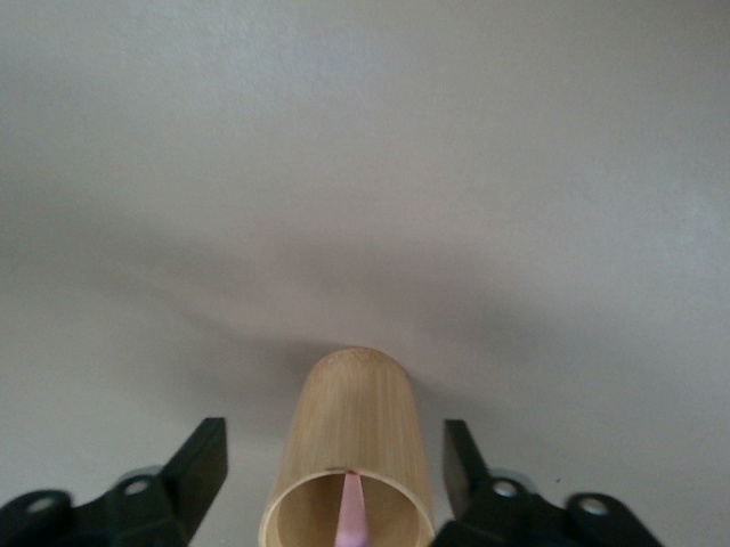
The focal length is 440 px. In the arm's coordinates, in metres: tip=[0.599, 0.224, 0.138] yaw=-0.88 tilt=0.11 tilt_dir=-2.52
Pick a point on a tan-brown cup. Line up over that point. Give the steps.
Tan-brown cup: at (356, 416)
Going straight down, the gripper lands at: (351, 318)
Gap right in the picture ≈ 0.005 m
Gap up in the picture ≈ -0.027 m
Picture right, in the arm's axes = (cos(yaw), sin(yaw)) = (cos(-0.88), sin(-0.88)) = (0.637, -0.771)
Picture up, in the arm's axes = (-sin(yaw), cos(yaw)) = (0.771, 0.637)
Move = gap right * picture right + gap up * picture up = 0.005 * (0.637, -0.771) + (-0.027) * (0.771, 0.637) = (-0.018, -0.021) m
Target = tip + move = (0.599, 0.224) + (-0.018, -0.021) = (0.581, 0.203) m
Length of the move = sqrt((-0.018)^2 + (-0.021)^2) = 0.028 m
Lined up before moving (within 0.02 m)? 0.028 >= 0.02, so no
